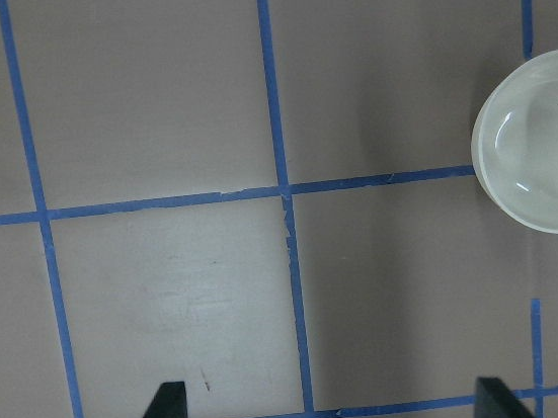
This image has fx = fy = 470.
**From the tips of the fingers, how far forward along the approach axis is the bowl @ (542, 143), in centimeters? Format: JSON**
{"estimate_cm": 31}

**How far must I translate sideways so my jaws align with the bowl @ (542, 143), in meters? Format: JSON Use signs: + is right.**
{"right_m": 0.23}

